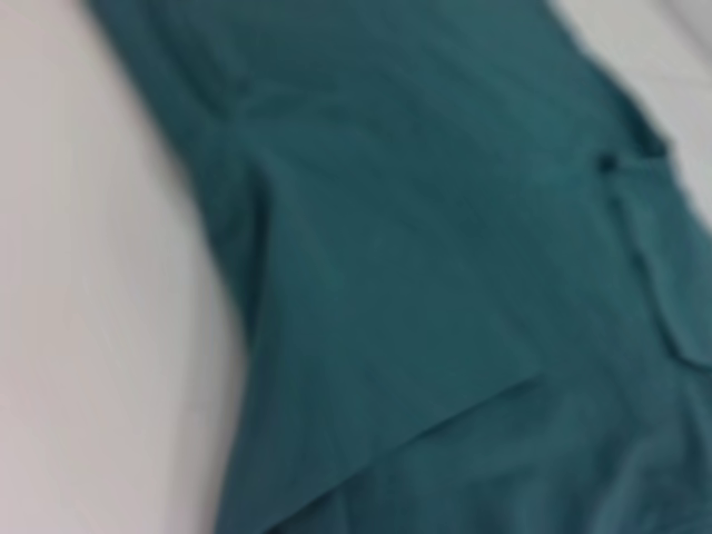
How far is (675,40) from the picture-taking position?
73.9 centimetres

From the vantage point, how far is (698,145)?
1.953 ft

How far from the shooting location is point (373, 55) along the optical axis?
16.62 inches

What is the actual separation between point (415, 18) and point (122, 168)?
0.885 feet

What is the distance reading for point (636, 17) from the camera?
2.360 ft

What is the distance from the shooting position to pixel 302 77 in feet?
1.228

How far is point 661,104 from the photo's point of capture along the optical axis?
2.004ft

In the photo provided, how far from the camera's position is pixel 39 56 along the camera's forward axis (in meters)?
0.296

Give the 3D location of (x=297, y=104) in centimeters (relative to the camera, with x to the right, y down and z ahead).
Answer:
(-2.7, -8.8, 36.0)

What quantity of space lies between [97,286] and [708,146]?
1.827 ft

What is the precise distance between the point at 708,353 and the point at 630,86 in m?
0.285

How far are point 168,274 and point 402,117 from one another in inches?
7.51

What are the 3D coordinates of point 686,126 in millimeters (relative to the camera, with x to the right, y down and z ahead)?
(301, -129, 610)

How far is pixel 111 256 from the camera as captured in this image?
0.259 metres

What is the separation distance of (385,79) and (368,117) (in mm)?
43

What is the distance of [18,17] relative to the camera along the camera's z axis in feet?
0.994

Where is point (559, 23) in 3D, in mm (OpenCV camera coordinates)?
(182, -214, 592)

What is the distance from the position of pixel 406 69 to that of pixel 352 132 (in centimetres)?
8.9
